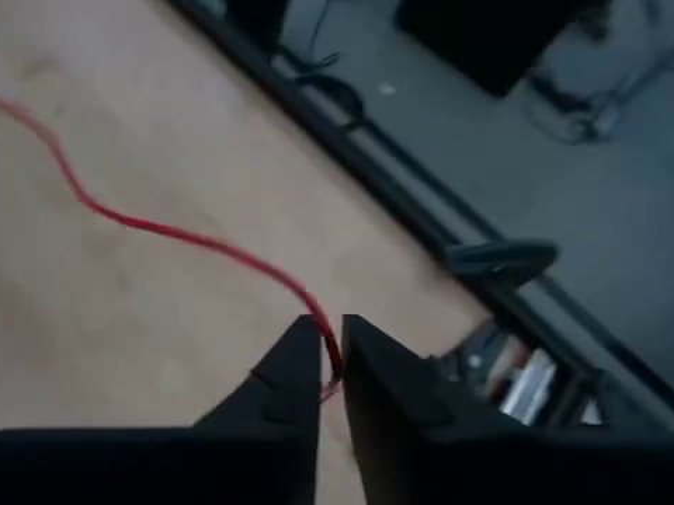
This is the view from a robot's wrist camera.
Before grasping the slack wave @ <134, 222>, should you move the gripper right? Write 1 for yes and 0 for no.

0

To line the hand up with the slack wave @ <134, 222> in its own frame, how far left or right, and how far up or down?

0.12 meters to the left, 0.04 meters down

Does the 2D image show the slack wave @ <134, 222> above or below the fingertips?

above

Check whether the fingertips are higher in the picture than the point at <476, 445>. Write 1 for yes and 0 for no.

1

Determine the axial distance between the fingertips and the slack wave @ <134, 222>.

0.21 meters

